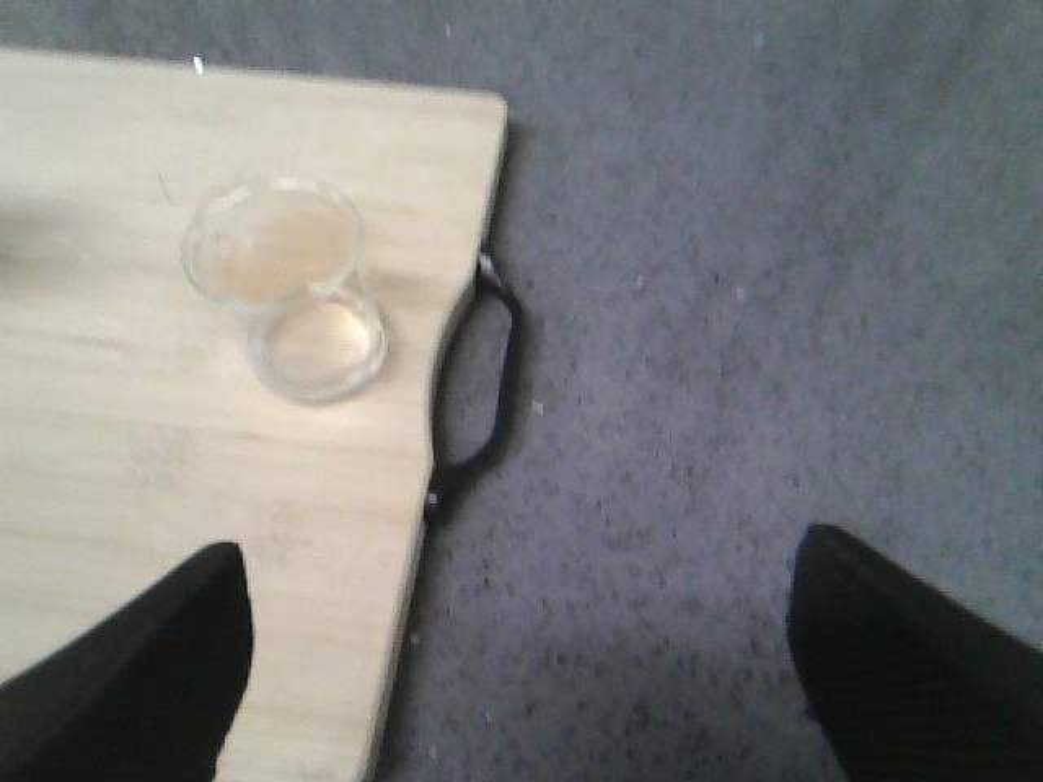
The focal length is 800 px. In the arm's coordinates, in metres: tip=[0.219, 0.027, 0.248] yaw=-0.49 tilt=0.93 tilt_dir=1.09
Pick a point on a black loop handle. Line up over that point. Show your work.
Black loop handle: pixel (450, 476)
Going straight down, the gripper lands at: (542, 734)
Offset right in the picture ≈ -0.026 m
Offset up in the picture ≈ 0.074 m
Picture right, in the arm's axes = (cos(yaw), sin(yaw)) = (cos(-0.49), sin(-0.49)) = (0.882, -0.471)
Picture up, in the arm's axes = (-sin(yaw), cos(yaw)) = (0.471, 0.882)
Move = offset right * picture right + offset up * picture up = -0.026 * (0.882, -0.471) + 0.074 * (0.471, 0.882) = (0.012, 0.078) m
Target = tip + move = (0.219, 0.027) + (0.012, 0.078) = (0.231, 0.105) m
Distance to move = sqrt(0.012^2 + 0.078^2) = 0.079 m
Lined up before moving (within 0.02 m)? 0.079 >= 0.02, so no
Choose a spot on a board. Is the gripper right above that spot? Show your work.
Board: pixel (147, 448)
Going straight down, the gripper lands at: (542, 734)
Offset right in the picture ≈ -0.119 m
Offset up in the picture ≈ 0.083 m
Picture right, in the arm's axes = (cos(yaw), sin(yaw)) = (cos(-0.49), sin(-0.49)) = (0.882, -0.471)
Picture up, in the arm's axes = (-sin(yaw), cos(yaw)) = (0.471, 0.882)
Move = offset right * picture right + offset up * picture up = -0.119 * (0.882, -0.471) + 0.083 * (0.471, 0.882) = (-0.066, 0.129) m
Target = tip + move = (0.219, 0.027) + (-0.066, 0.129) = (0.153, 0.156) m
Distance to move = sqrt((-0.066)^2 + 0.129^2) = 0.145 m
Lined up (within 0.02 m)? 0.145 >= 0.02, so no
